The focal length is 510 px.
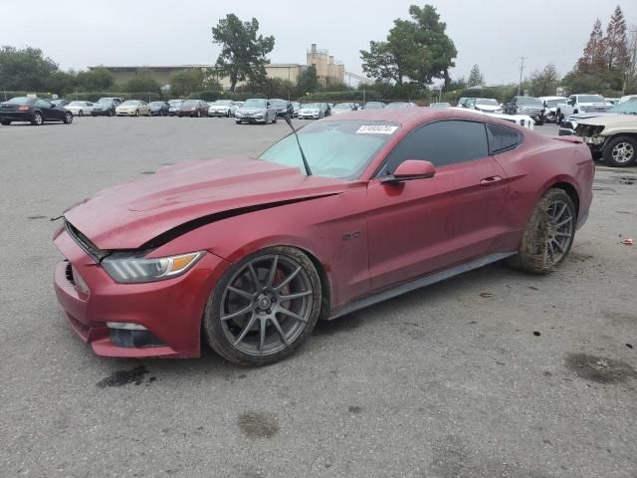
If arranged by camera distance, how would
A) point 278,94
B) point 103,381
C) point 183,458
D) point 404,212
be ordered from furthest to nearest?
point 278,94 → point 404,212 → point 103,381 → point 183,458

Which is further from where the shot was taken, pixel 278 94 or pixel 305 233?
pixel 278 94

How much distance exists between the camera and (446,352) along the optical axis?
3.27 m

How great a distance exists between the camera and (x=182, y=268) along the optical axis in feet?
8.94

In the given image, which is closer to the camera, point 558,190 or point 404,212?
point 404,212

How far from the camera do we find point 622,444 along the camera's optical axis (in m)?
2.41

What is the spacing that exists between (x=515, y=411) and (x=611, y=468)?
0.49 m

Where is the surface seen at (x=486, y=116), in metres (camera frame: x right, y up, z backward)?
(1.46, 1.07, -4.47)

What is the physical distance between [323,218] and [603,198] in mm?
6999

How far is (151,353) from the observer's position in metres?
2.78

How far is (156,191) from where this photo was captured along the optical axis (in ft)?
11.0

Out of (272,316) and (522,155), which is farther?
(522,155)

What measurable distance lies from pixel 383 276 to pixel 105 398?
186 cm

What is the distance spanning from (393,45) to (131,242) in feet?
234

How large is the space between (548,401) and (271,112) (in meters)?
28.9

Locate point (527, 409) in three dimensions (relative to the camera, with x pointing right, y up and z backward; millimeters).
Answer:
(1087, -890, -2670)

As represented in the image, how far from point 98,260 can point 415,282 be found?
216 centimetres

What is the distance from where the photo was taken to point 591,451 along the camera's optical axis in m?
2.36

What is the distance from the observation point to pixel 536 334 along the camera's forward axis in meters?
3.52

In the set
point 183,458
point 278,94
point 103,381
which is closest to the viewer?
point 183,458

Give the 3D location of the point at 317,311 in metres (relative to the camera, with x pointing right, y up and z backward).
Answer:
(-0.01, -0.45, -3.23)

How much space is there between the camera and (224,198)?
9.96 ft

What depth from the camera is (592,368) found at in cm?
308
